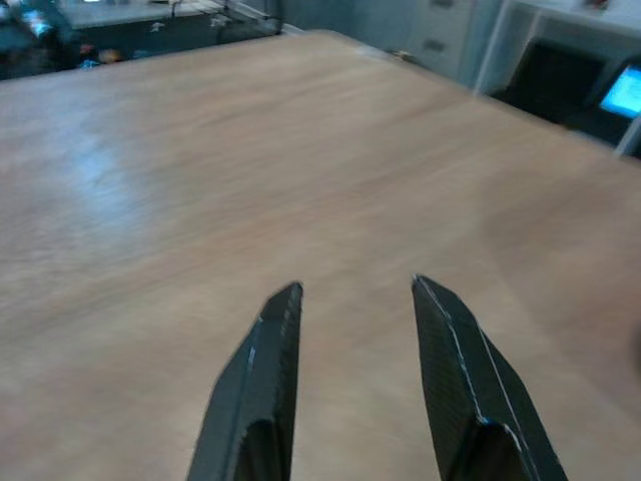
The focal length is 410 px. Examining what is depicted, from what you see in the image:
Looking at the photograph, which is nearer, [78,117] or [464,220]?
[464,220]

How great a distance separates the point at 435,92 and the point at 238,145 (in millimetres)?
230

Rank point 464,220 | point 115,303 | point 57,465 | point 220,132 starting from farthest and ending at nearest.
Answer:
point 220,132 → point 464,220 → point 115,303 → point 57,465

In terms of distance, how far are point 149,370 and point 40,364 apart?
53mm

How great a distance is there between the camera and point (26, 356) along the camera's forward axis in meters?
0.19

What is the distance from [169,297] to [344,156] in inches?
7.27

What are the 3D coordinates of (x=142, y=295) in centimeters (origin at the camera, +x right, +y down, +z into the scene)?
(-10.0, 3.0, 22.5)

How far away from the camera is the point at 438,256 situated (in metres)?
0.25

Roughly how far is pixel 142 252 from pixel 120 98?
261mm

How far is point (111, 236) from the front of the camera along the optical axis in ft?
0.86

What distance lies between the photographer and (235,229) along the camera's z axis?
269mm

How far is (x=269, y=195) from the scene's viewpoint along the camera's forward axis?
0.30 m

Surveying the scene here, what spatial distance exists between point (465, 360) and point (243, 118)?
14.46 inches

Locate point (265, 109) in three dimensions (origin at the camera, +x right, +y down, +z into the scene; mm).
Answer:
(-58, -133, 412)

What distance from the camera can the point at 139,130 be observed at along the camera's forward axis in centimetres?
37.7

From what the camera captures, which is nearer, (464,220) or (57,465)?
(57,465)

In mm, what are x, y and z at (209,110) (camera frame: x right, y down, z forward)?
(-114, -132, 411)

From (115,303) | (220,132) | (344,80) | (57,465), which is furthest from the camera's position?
(344,80)

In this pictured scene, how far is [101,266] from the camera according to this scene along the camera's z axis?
243 millimetres

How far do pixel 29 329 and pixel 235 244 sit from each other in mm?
116

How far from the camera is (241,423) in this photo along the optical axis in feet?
0.21

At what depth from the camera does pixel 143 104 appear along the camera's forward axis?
0.42m

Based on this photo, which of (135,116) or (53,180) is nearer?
(53,180)
